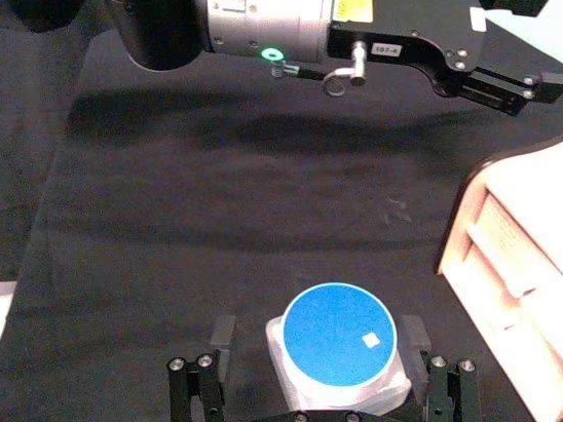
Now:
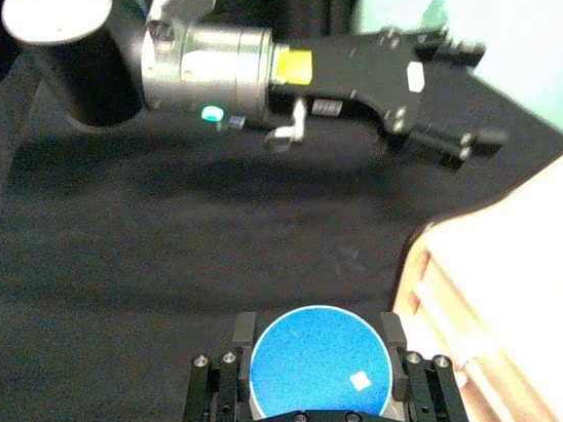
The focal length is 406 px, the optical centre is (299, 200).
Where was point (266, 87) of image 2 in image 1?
[328, 26]
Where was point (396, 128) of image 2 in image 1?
[459, 66]
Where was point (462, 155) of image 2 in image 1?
[527, 94]
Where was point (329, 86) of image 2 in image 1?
[390, 26]
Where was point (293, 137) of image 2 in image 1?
[354, 74]
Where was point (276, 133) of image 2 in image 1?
[336, 72]
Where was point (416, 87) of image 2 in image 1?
[479, 28]
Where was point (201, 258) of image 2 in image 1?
[252, 203]
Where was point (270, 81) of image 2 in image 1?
[332, 20]
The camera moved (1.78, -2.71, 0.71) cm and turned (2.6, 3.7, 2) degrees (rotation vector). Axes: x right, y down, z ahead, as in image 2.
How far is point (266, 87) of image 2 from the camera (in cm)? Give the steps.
Match in image 1: (328, 26)
Lens distortion: small
Corrected for the turn = (328, 26) rotated by (-2.6, -3.7, -2) degrees = (296, 47)
Shift in y = 47 - 87 = -40 px
Pixels from centre = 47 - 200 = -153 px
Depth = (focal length * move down - pixels from centre * move ahead) / shift = (406 * (-2.71) - (-153) * 0.71) / (-40) = (-1100.26 - (-108.63)) / (-40) = -991.63 / (-40) = 24.8 cm
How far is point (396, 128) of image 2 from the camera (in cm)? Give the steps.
Match in image 1: (459, 66)
Lens distortion: small
Corrected for the turn = (459, 66) rotated by (-2.6, -3.7, -2) degrees = (423, 84)
Shift in y = 84 - 128 = -44 px
Pixels from centre = 84 - 200 = -116 px
Depth = (focal length * move down - pixels from centre * move ahead) / shift = (406 * (-2.71) - (-116) * 0.71) / (-44) = (-1100.26 - (-82.36)) / (-44) = -1017.9 / (-44) = 23.1 cm
